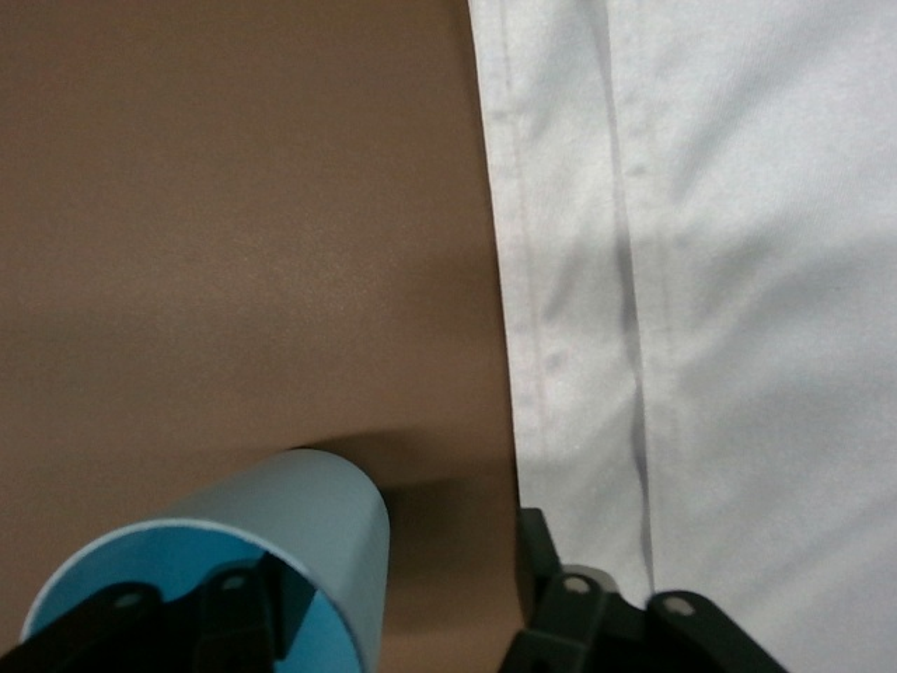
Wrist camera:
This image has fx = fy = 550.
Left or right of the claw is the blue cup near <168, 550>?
left

